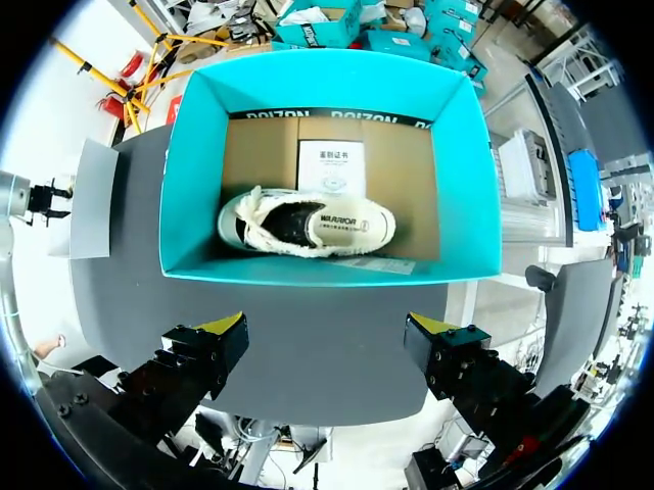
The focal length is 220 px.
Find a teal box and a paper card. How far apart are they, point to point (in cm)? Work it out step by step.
Teal box: at (219, 94), depth ≈ 25.6 cm
Paper card: at (332, 165), depth ≈ 34.4 cm
Offset across the image ≈ 21.7 cm
Depth offset = 34.4 - 25.6 = 8.8 cm
Distance = sqrt(offset across the image^2 + depth offset^2) = sqrt(21.7^2 + 8.8^2) = 23.4 cm
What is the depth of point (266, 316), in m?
0.348
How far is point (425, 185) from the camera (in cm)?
34.1
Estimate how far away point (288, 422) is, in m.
0.354
